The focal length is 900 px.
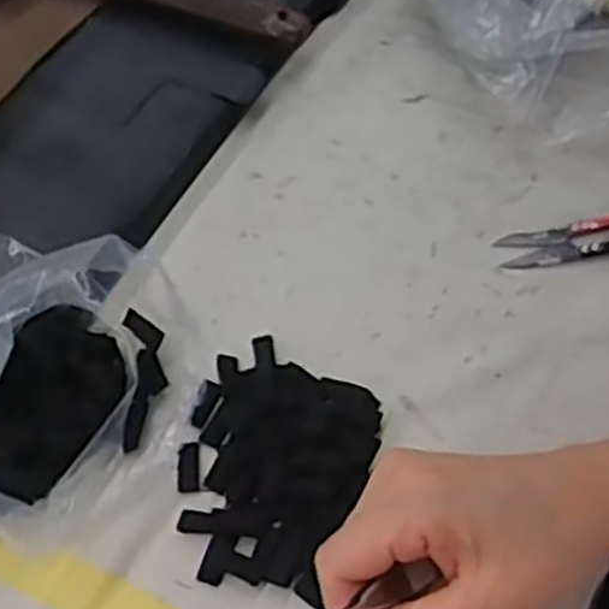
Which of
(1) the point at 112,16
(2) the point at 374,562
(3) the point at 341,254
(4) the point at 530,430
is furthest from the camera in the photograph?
(1) the point at 112,16

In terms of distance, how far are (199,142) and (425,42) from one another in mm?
161

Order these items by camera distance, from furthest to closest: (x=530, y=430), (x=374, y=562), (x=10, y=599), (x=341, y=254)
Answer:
(x=341, y=254), (x=530, y=430), (x=10, y=599), (x=374, y=562)

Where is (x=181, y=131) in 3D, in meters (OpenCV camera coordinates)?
(-0.065, -0.090, 0.486)

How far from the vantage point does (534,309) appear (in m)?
0.44

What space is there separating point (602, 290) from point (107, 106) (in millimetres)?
273

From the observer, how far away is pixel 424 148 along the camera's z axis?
505 mm

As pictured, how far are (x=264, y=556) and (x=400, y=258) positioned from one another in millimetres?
171

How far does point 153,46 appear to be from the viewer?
1.709 ft

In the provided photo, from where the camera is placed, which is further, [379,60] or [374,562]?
[379,60]

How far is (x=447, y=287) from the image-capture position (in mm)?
451

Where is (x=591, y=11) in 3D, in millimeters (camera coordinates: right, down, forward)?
(160, -163, 537)

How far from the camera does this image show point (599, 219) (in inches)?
18.55

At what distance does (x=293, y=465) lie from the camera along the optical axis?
380 millimetres

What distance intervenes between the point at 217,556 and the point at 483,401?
0.14m

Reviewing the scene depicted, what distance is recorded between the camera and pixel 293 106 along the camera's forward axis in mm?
524

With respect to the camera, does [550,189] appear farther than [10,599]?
Yes

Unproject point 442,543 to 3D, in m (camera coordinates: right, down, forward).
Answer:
(0.044, 0.076, 0.282)

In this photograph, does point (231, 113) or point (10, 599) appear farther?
point (231, 113)

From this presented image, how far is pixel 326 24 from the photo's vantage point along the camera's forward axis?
562 mm

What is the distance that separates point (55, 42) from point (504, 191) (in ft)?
0.88

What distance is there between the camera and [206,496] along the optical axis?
1.269ft

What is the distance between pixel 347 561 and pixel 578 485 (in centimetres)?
8.1
